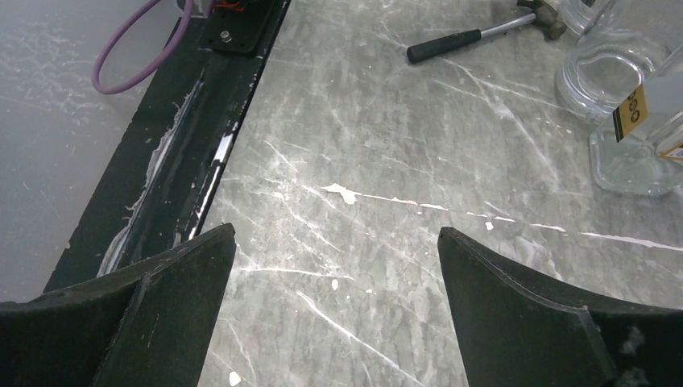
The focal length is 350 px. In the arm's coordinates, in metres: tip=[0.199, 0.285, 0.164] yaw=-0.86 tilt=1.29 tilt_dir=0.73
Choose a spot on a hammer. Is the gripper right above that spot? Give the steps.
Hammer: pixel (544, 18)
Where the gripper would land: (354, 290)
Gap right in the image ≈ 0.209 m
Gap up in the image ≈ 0.281 m
Image right, in the arm's axes = (cos(yaw), sin(yaw)) = (cos(-0.86), sin(-0.86)) = (0.652, -0.758)
Image up, in the arm's axes = (-sin(yaw), cos(yaw)) = (0.758, 0.652)
Move = gap right × image right + gap up × image up = 0.209 × (0.652, -0.758) + 0.281 × (0.758, 0.652) = (0.349, 0.025) m
Target = tip + move = (0.199, 0.285) + (0.349, 0.025) = (0.548, 0.310) m
Length of the move = √(0.349² + 0.025²) = 0.350 m
Lined up (within 0.02 m)? 0.350 ≥ 0.02, so no
